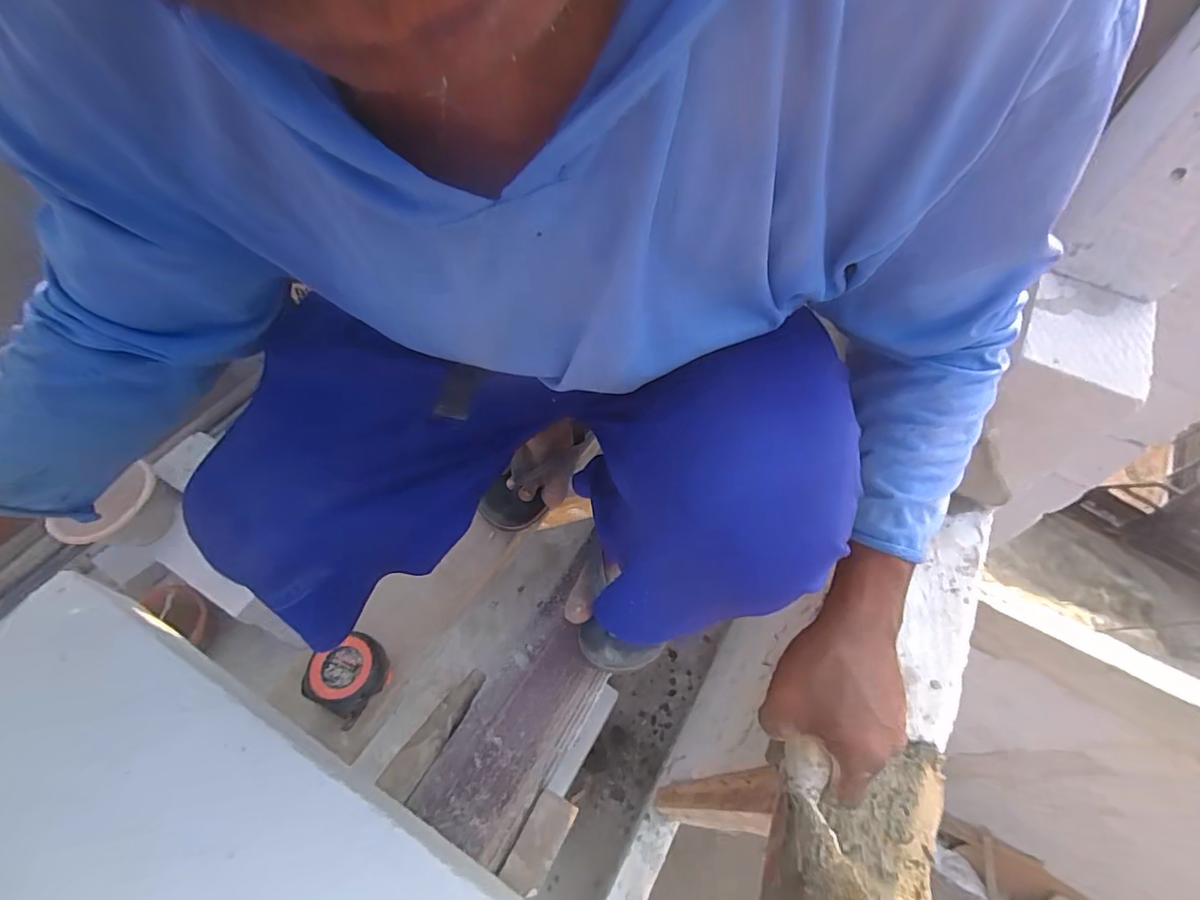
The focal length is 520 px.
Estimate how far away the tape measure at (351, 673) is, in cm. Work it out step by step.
Opposite edges: (375, 640), (317, 705)
Actual size ≈ 8.5 cm
Size in pixels = √((375 − 317)² + (705 − 640)²) = 87 px
Distance from the camera = focal length × actual size ÷ size in pixels = 520 × 8.5 ÷ 87 = 50.8 cm
